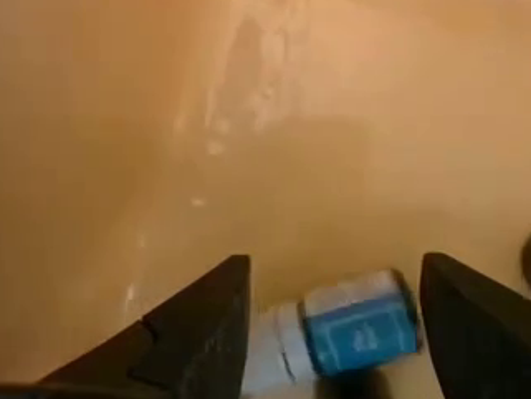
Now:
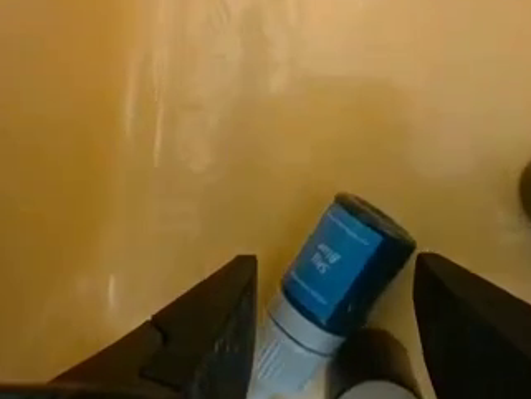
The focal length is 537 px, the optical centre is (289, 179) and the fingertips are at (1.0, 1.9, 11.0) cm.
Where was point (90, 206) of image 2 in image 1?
[119, 214]
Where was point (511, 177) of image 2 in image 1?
[513, 245]
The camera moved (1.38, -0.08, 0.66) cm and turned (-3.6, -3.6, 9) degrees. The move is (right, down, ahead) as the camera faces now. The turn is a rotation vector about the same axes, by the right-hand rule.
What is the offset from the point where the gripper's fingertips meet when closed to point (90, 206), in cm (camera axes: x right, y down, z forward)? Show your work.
Same point in image 1: (119, 214)
Lens distortion: small
Corrected for the turn = (119, 214) rotated by (3.6, 3.6, -9) degrees = (161, 203)
Parallax in x = 161 - 90 = 71 px
Pixels from centre = 161 - 289 = -128 px
Depth = (focal length * move right - pixels from centre * move ahead) / parallax = (537 * 1.38 - (-128) * 0.66) / 71 = (741.06 - (-84.48)) / 71 = 825.54 / 71 = 11.6 cm
Right of the camera = (x - centre x) * depth / focal length = (90 - 289) * 11.6 / 537 = -4.3 cm
Down from the camera = (y - centre y) * depth / focal length = (206 - 179) * 11.6 / 537 = 0.6 cm
From the fingertips = (right, down, depth) - fingertips = (-4.3, 0.6, 11.6) - (1.0, 1.9, 11.0) = (-5.3, -1.3, 0.6) cm
Would closing now pinch that exact spot? no
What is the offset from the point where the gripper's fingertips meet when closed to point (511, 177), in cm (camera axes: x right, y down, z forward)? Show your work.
Same point in image 1: (513, 245)
Lens distortion: small
Corrected for the turn = (513, 245) rotated by (3.6, 3.6, -9) degrees = (558, 173)
Parallax in x = 558 - 511 = 47 px
Pixels from centre = 558 - 289 = 269 px
Depth = (focal length * move right - pixels from centre * move ahead) / parallax = (537 * 1.38 - 269 * 0.66) / 47 = (741.06 - 177.54) / 47 = 563.52 / 47 = 12.0 cm
Right of the camera = (x - centre x) * depth / focal length = (511 - 289) * 12.0 / 537 = 5.0 cm
Down from the camera = (y - centre y) * depth / focal length = (177 - 179) * 12.0 / 537 = 0.0 cm
From the fingertips = (right, down, depth) - fingertips = (5.0, 0.0, 12.0) - (1.0, 1.9, 11.0) = (4.0, -1.9, 1.0) cm
Would closing now pinch that exact spot? no
